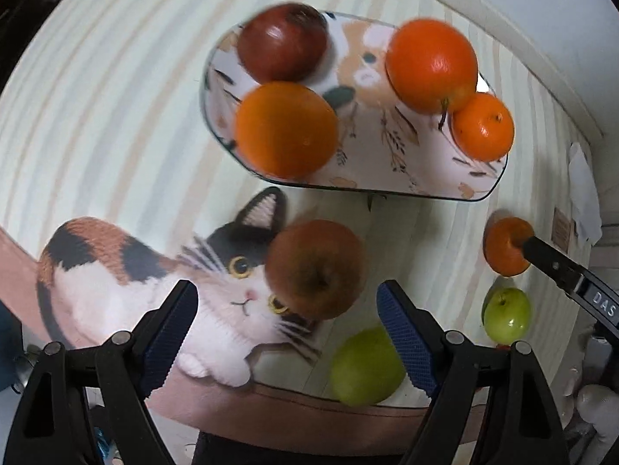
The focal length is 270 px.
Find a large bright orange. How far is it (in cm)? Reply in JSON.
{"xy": [285, 123], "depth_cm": 13.5}
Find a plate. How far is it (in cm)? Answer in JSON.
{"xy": [393, 150], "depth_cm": 19.6}
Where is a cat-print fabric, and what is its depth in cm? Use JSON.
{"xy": [99, 278], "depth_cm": 17.8}
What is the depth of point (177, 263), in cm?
18.4
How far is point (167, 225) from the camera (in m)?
0.186
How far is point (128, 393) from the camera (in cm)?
4.6
